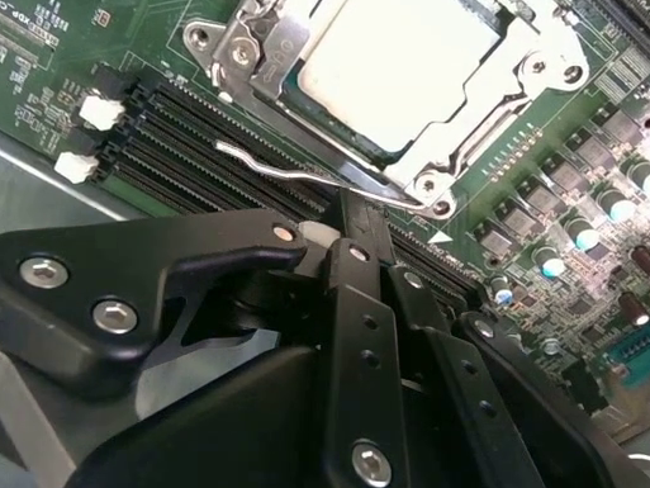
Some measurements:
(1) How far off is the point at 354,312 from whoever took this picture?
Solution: 9.6 cm.
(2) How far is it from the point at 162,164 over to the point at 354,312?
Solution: 9.7 cm.
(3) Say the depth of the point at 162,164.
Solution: 16.3 cm.
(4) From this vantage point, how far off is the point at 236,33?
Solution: 13.9 cm.
